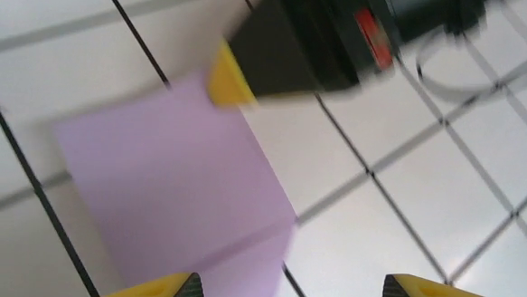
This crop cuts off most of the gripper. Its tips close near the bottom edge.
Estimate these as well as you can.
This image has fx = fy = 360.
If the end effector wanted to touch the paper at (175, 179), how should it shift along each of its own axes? Left by 3.0 in / down by 1.7 in / forward by 5.2 in.
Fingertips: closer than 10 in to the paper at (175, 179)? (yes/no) Yes.
